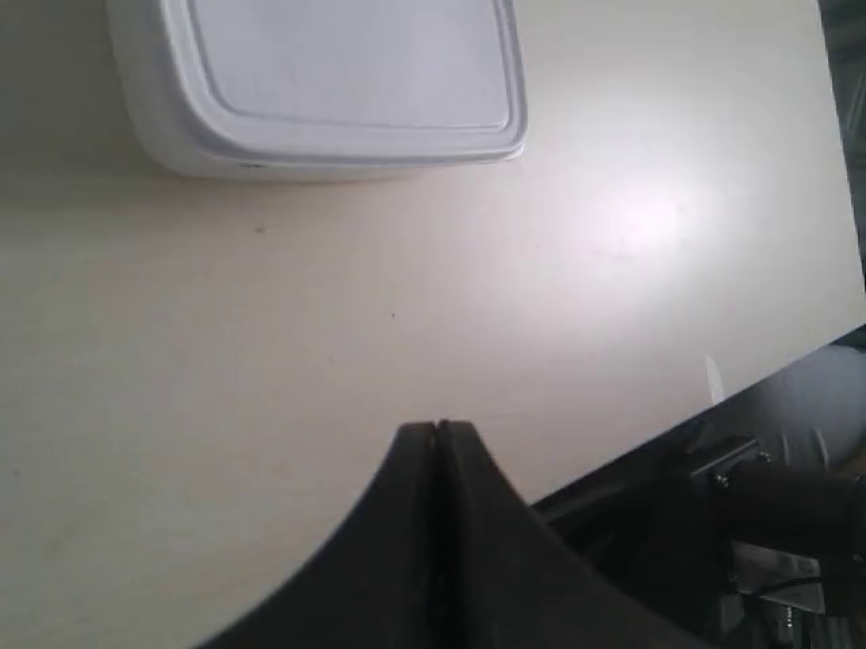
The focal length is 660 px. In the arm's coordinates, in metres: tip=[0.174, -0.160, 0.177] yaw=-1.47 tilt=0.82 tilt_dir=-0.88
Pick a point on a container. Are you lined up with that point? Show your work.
Container: at (326, 81)
Where the gripper would land if it went straight down: (112, 397)
Offset right in the picture: about 0.060 m
Offset up in the picture: about 0.126 m
Picture right, in the arm's axes = (cos(yaw), sin(yaw)) = (cos(-1.47), sin(-1.47)) = (0.101, -0.995)
Picture up, in the arm's axes = (-sin(yaw), cos(yaw)) = (0.995, 0.101)
Move = offset right * picture right + offset up * picture up = 0.060 * (0.101, -0.995) + 0.126 * (0.995, 0.101) = (0.131, -0.047) m
Goal = tip + move = (0.174, -0.160) + (0.131, -0.047) = (0.305, -0.207) m
Length of the move = sqrt(0.131^2 + (-0.047)^2) = 0.139 m
Lined up (within 0.02 m)? 0.139 >= 0.02, so no
